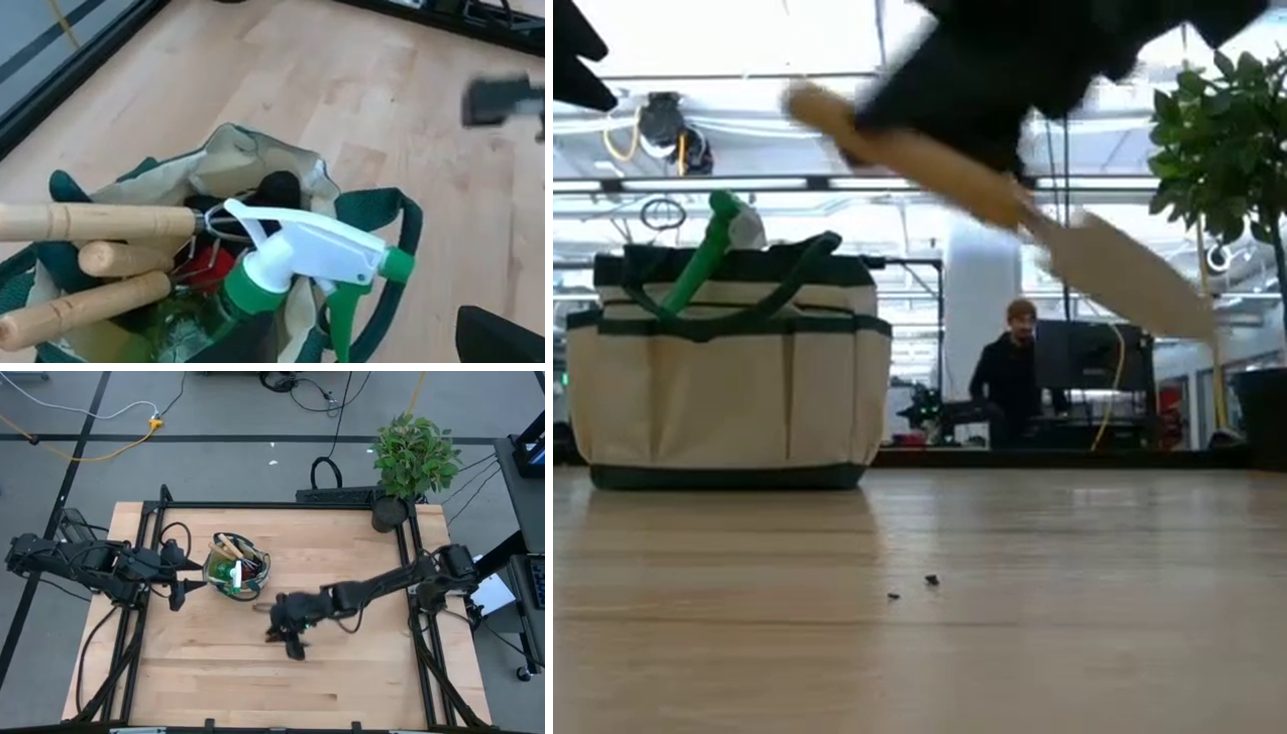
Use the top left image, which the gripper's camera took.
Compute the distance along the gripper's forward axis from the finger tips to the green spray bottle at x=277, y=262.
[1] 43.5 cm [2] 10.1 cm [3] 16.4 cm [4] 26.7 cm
2
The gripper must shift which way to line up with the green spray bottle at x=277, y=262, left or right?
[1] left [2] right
1
